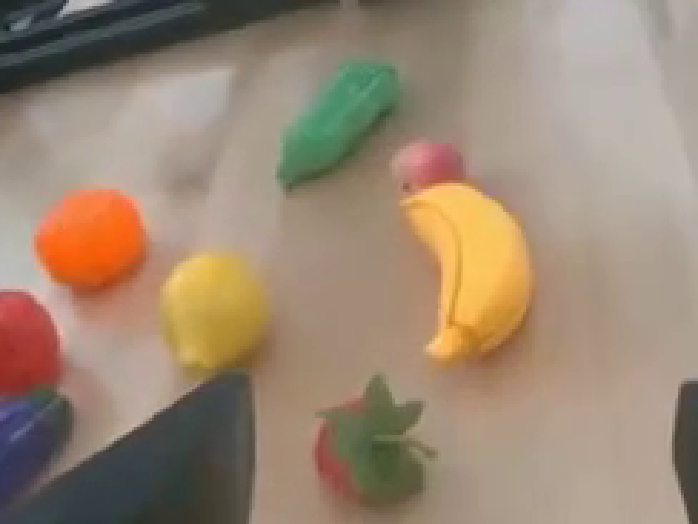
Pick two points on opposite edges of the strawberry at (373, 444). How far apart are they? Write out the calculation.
Actual size ≈ 3.5 cm
Endpoints: (355, 500), (390, 394)
Size in pixels = sqrt((390 - 355)^2 + (500 - 394)^2) = 112 px
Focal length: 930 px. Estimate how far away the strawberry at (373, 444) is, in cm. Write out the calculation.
Distance from the camera = focal length * actual size / size in pixels = 930 * 3.5 / 112 = 29.1 cm
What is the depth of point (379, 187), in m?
0.452
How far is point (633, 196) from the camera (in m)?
0.386
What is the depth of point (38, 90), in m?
0.700
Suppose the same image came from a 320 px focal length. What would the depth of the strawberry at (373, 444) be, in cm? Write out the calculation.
Distance from the camera = focal length * actual size / size in pixels = 320 * 3.5 / 112 = 10.0 cm
